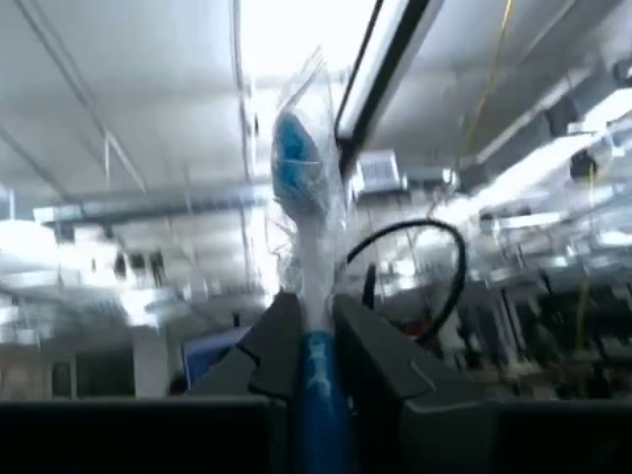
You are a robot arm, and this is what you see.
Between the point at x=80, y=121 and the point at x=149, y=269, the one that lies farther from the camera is the point at x=149, y=269.
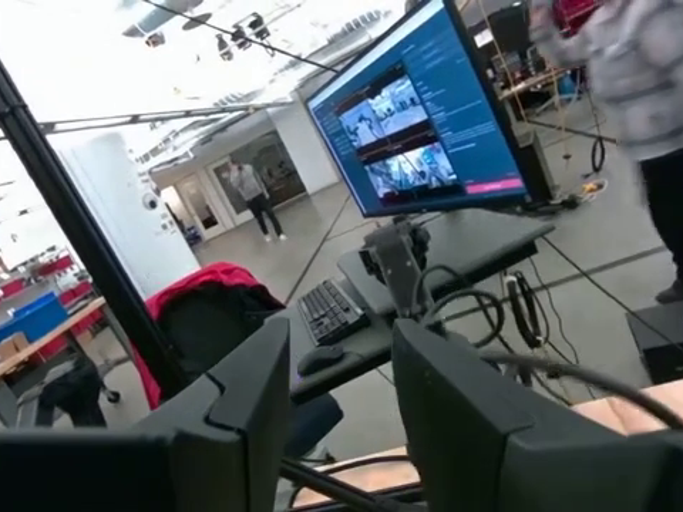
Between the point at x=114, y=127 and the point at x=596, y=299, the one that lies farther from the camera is the point at x=114, y=127.
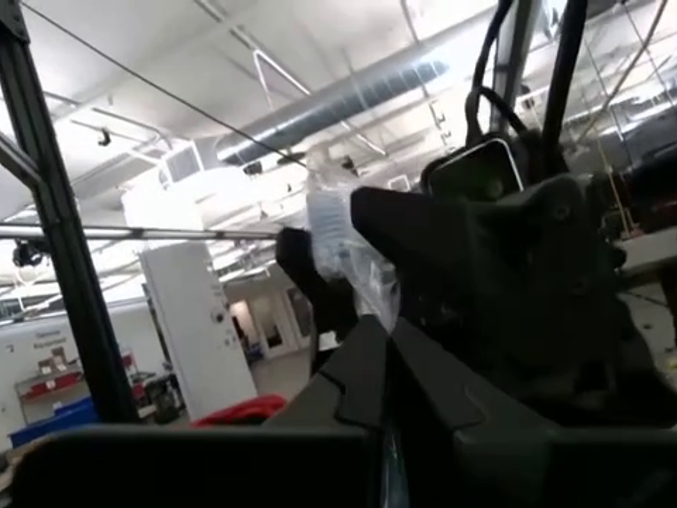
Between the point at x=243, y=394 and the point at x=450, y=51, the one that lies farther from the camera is the point at x=243, y=394.
